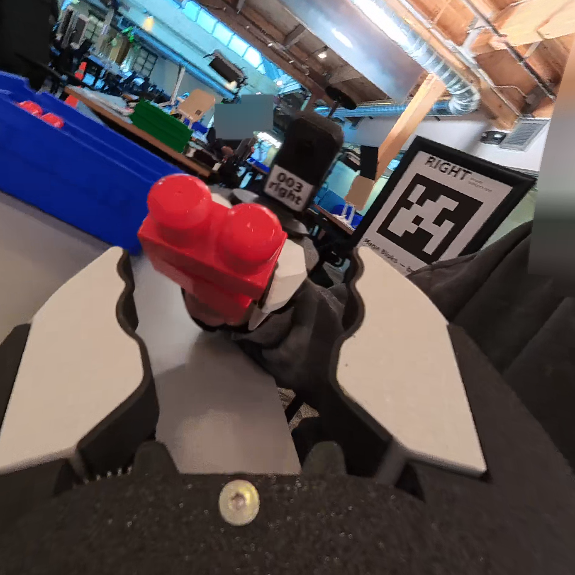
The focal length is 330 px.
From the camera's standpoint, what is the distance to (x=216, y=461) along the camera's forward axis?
24.4 cm

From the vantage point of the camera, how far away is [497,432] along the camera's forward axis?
0.228 feet

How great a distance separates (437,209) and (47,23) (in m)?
2.480

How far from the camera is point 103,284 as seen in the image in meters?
0.094

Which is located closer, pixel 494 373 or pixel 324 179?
pixel 494 373

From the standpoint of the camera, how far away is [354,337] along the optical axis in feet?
0.284

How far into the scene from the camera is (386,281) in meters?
0.108

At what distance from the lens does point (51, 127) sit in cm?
32.4

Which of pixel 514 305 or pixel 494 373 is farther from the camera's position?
pixel 514 305

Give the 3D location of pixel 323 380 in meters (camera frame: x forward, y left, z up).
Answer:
(0.403, -0.038, -0.106)

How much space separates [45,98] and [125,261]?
56.5 centimetres

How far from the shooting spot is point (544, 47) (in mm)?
3690

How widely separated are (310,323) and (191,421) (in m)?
0.179

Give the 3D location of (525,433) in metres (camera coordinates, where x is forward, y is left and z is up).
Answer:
(0.070, -0.043, -0.027)

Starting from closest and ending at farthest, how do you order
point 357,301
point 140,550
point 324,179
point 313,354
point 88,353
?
point 140,550 → point 88,353 → point 357,301 → point 324,179 → point 313,354

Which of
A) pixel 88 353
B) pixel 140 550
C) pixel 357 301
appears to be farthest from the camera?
pixel 357 301

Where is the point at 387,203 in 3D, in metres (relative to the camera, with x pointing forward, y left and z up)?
(0.801, -0.224, 0.196)

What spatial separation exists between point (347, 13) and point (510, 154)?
2.492 m

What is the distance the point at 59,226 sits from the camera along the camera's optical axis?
1.213 ft

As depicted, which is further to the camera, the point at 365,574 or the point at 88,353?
the point at 88,353

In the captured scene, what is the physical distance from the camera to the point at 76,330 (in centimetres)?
7.9

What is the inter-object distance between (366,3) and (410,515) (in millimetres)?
4320

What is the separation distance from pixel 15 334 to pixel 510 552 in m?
0.104
